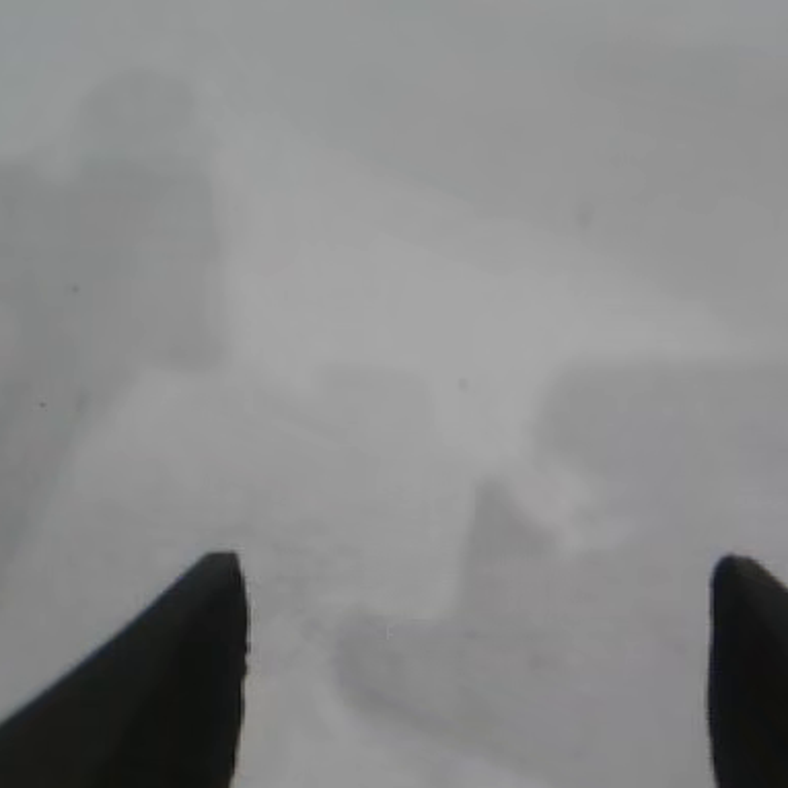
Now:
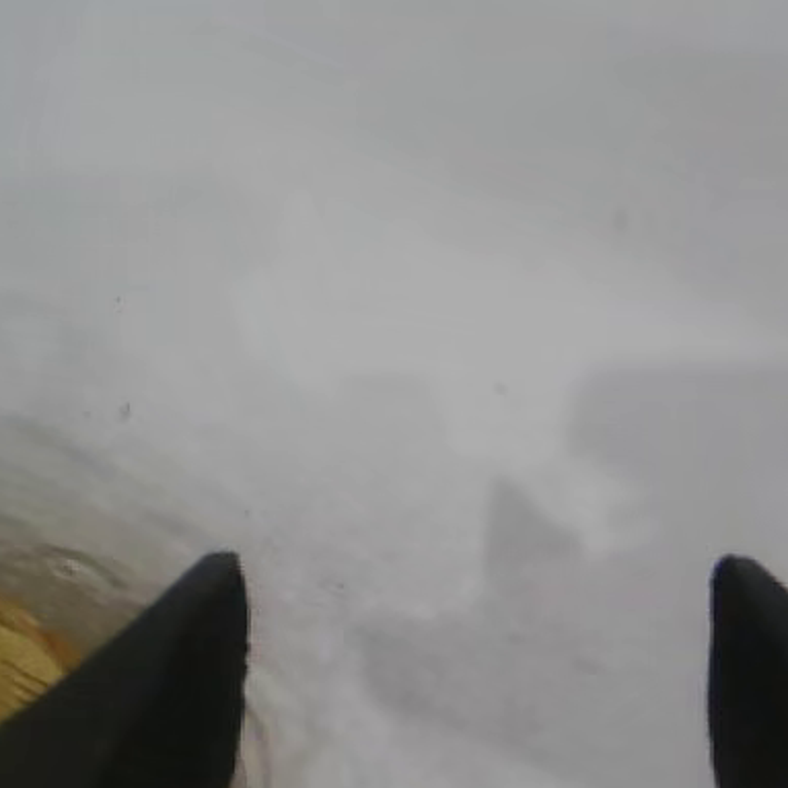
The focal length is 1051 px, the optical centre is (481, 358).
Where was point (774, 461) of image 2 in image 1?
[750, 461]
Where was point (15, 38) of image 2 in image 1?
out of view
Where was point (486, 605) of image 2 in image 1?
[462, 607]
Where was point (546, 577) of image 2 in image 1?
[522, 578]
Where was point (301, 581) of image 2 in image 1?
[275, 584]
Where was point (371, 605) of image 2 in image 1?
[346, 608]
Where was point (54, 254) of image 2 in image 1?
[21, 253]
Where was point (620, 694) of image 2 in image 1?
[597, 695]
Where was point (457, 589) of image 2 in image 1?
[433, 591]
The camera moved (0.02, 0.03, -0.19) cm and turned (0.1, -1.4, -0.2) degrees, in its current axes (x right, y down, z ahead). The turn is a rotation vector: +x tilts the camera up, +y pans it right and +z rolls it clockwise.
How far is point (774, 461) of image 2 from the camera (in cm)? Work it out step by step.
In image 1: (750, 461)
Lens distortion: small
Without the rotation = (750, 461) rotated by (-0.1, 1.4, 0.2) degrees = (777, 465)
Parallax in y = 465 − 461 = 4 px, too small to triangulate
Depth ≈ 26.2 cm
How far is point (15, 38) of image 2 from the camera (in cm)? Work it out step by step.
In image 1: out of view, so can't triangulate
Depth ≈ 34.5 cm
